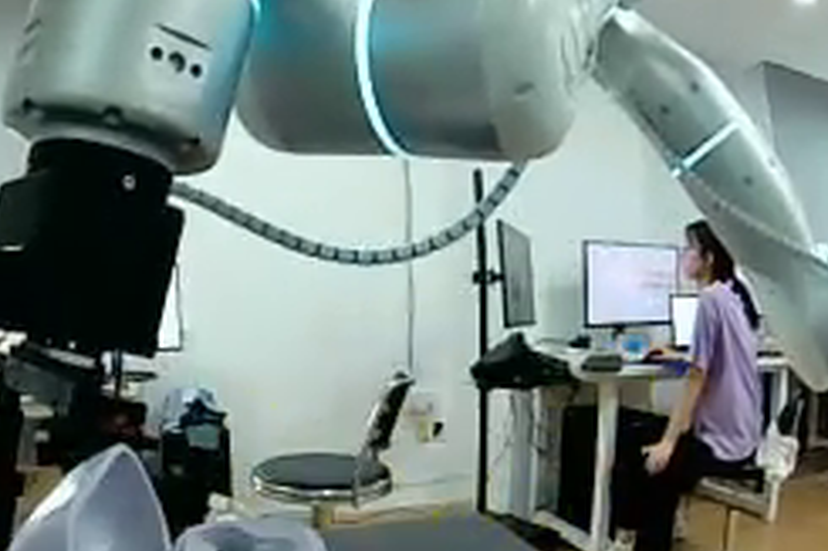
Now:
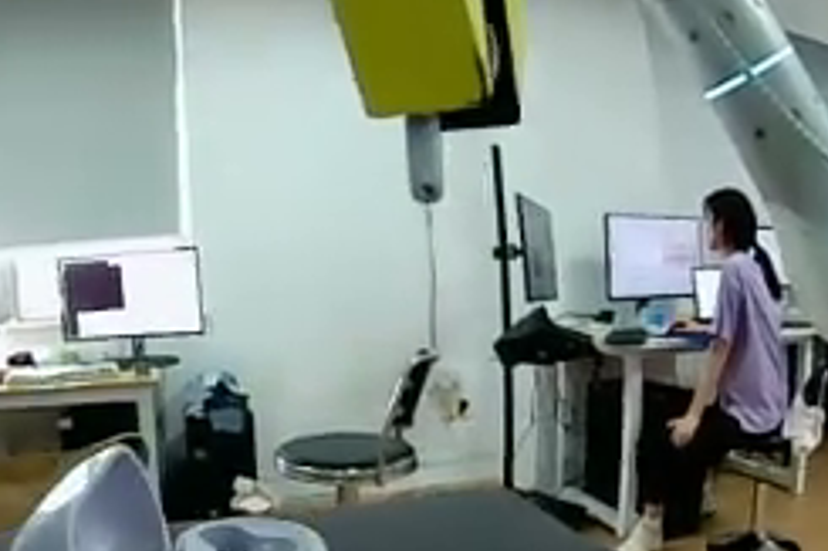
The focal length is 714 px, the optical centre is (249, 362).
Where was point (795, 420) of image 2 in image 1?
[769, 449]
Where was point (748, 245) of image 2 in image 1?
[726, 275]
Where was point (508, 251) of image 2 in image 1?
[487, 276]
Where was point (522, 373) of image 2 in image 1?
[497, 397]
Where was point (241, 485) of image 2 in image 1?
[216, 502]
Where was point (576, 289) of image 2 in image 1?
[553, 315]
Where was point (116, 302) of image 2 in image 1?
hidden
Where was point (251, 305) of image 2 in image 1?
[230, 323]
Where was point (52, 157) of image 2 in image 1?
hidden
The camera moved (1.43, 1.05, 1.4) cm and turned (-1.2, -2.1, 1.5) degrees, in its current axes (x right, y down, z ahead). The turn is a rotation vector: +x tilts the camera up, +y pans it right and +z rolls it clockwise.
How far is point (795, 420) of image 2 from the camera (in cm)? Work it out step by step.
Match in image 1: (769, 449)
Lens distortion: too large to triangulate
Depth by eye ≈ 171.3 cm
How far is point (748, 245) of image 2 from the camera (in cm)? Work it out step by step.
Match in image 1: (726, 275)
Lens distortion: too large to triangulate
Depth by eye ≈ 181.2 cm
